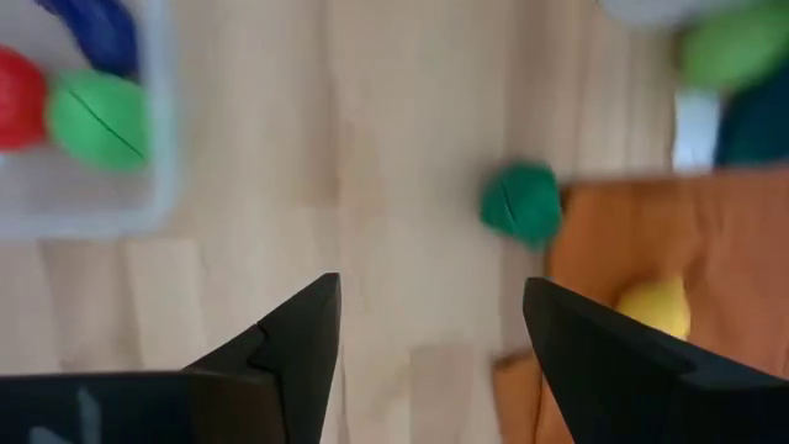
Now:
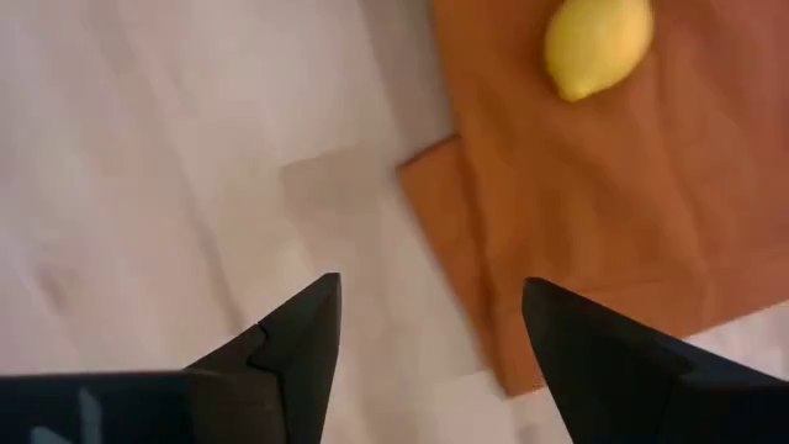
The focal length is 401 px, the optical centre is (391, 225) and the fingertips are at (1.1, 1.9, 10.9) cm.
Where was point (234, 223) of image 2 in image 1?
[366, 377]
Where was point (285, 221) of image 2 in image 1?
[403, 382]
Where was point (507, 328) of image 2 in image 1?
out of view
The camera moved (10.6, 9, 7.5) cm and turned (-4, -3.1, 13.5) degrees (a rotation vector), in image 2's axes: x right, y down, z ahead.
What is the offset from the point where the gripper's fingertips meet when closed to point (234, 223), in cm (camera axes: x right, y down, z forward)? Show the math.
In image 1: (366, 377)
Lens distortion: small
Without the rotation = (366, 377) rotated by (4, 3.1, -13.5) degrees = (420, 345)
Shift in x = 420 − 234 = 186 px
Pixels from centre = 420 − 391 = 29 px
Depth = (focal length × move right − pixels from centre × move ahead) ÷ shift = (401 × 10.6 − 29 × 7.5) ÷ 186 = (4250.6 − 217.5) ÷ 186 = 4033.1 ÷ 186 = 21.7 cm
Right of the camera = (x − centre x) × depth ÷ focal length = (234 − 391) × 21.7 ÷ 401 = -8.5 cm
Down from the camera = (y − centre y) × depth ÷ focal length = (223 − 225) × 21.7 ÷ 401 = -0.1 cm
Offset = (right, down, depth) − fingertips = (-8.5, -0.1, 21.7) − (1.1, 1.9, 10.9) = (-9.6, -2.0, 10.8) cm
Would the fingertips close on that exact spot? no
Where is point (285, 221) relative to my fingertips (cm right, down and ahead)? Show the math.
In image 1: (403, 382)
Lens distortion: small
Without the rotation = (403, 382) rotated by (4, 3.1, -13.5) degrees = (457, 342)
Shift in x = 457 − 285 = 172 px
Pixels from centre = 457 − 391 = 66 px
Depth = (focal length × move right − pixels from centre × move ahead) ÷ shift = (401 × 10.6 − 66 × 7.5) ÷ 172 = (4250.6 − 495) ÷ 172 = 3755.6 ÷ 172 = 21.8 cm
Right of the camera = (x − centre x) × depth ÷ focal length = (285 − 391) × 21.8 ÷ 401 = -5.8 cm
Down from the camera = (y − centre y) × depth ÷ focal length = (221 − 225) × 21.8 ÷ 401 = -0.2 cm
Offset = (right, down, depth) − fingertips = (-5.8, -0.2, 21.8) − (1.1, 1.9, 10.9) = (-6.9, -2.1, 10.9) cm
Would the fingertips close on that exact spot? no
